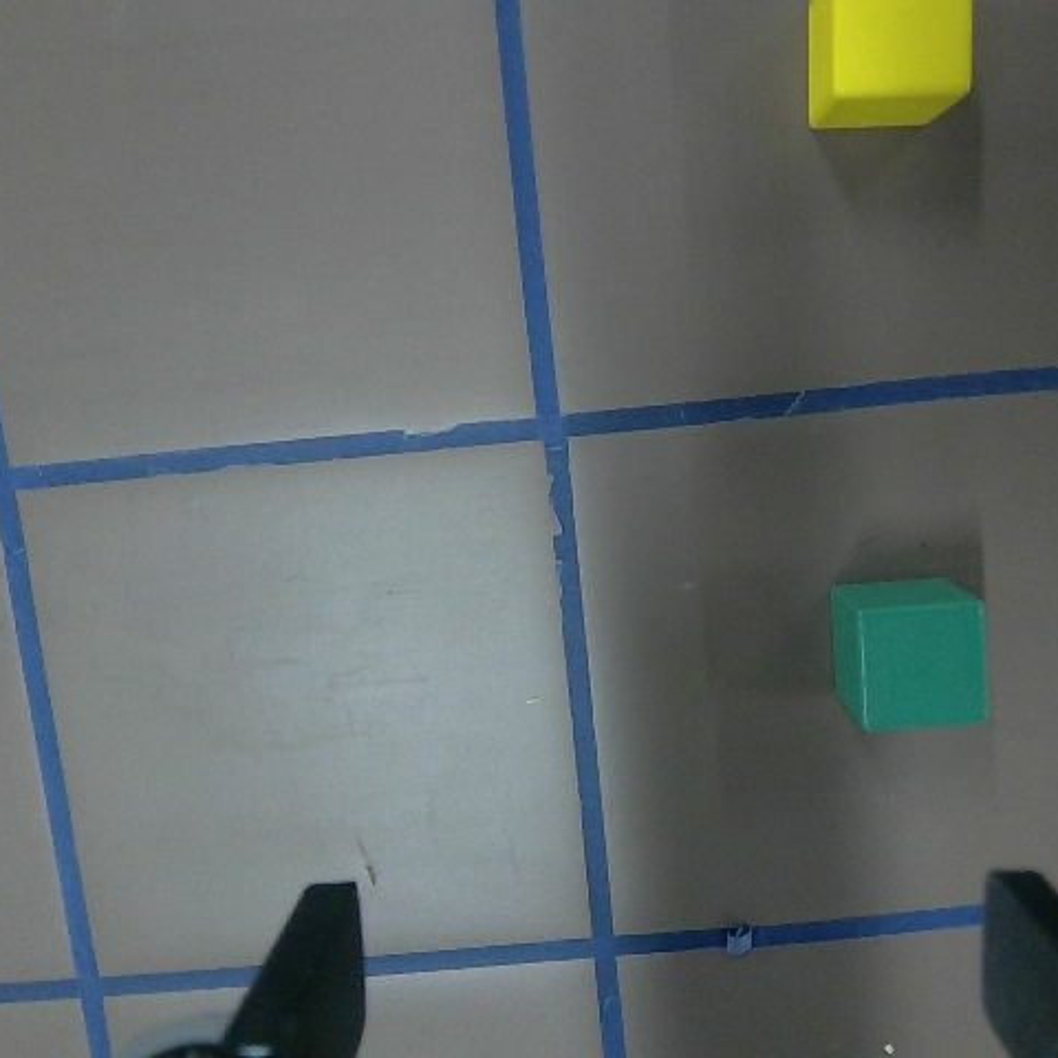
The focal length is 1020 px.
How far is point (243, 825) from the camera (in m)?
0.46
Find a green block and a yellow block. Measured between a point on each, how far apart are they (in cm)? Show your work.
Green block: at (911, 655), depth: about 39.7 cm
Yellow block: at (887, 58), depth: about 36.5 cm
Difference in the image plane: about 21.8 cm
Depth difference = 39.7 - 36.5 = 3.2 cm
Total distance = sqrt(difference in the image plane^2 + depth difference^2) = sqrt(21.8^2 + 3.2^2) = 22.0 cm
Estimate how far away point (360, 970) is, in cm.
14.6
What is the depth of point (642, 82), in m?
0.41
